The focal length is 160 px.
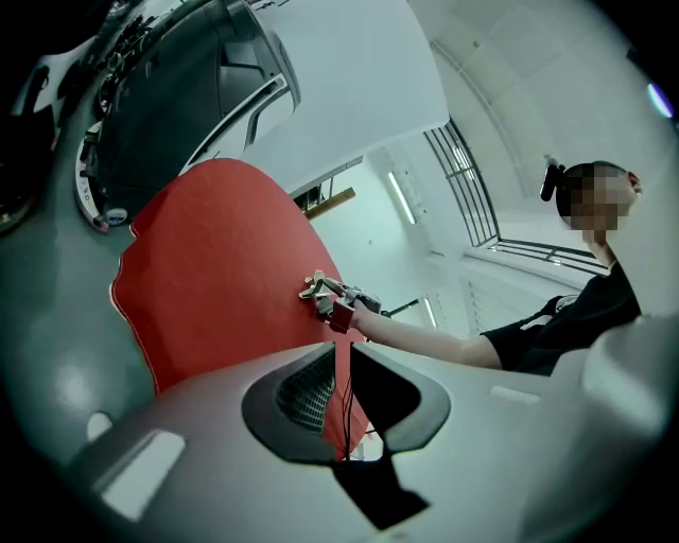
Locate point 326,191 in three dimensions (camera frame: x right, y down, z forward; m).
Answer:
(-0.266, -1.408, 2.782)

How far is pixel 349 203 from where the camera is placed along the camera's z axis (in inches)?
136.45

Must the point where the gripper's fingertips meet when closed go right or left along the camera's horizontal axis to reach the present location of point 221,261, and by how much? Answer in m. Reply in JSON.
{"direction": "left", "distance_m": 0.193}

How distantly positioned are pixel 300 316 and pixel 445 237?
9.682 ft

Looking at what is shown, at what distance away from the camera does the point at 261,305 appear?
26.1cm

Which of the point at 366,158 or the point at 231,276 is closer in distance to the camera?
the point at 231,276

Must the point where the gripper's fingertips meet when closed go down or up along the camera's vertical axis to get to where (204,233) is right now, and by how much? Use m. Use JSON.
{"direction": "up", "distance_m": 0.105}

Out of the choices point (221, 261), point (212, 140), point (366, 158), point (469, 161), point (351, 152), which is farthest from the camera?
point (366, 158)

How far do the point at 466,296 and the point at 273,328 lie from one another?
11.343ft

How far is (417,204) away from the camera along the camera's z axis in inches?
121.79

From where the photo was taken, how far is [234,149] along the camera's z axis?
0.59 metres

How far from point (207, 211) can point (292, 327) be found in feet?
0.89

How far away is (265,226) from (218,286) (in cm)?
25.2

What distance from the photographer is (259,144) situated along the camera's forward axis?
0.81 m

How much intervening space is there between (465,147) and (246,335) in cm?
375.4

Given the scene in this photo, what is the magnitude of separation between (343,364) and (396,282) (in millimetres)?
3805

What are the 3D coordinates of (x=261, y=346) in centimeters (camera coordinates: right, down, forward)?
(-12.1, 12.1, 21.7)

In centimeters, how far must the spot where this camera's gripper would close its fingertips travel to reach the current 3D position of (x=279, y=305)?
24.2

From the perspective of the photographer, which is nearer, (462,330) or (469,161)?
(469,161)

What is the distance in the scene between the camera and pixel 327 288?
18.64 inches

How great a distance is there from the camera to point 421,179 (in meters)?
2.31

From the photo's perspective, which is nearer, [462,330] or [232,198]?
[232,198]

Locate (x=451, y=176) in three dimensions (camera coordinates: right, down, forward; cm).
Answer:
(195.2, -160.9, 226.9)

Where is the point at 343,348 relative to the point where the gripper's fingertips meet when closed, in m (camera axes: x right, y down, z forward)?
(0.001, 0.219, 0.395)

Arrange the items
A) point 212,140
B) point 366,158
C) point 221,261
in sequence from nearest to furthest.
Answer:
point 221,261 → point 212,140 → point 366,158

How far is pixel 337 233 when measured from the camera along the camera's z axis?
12.075 feet

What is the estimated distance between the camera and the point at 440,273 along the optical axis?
3510mm
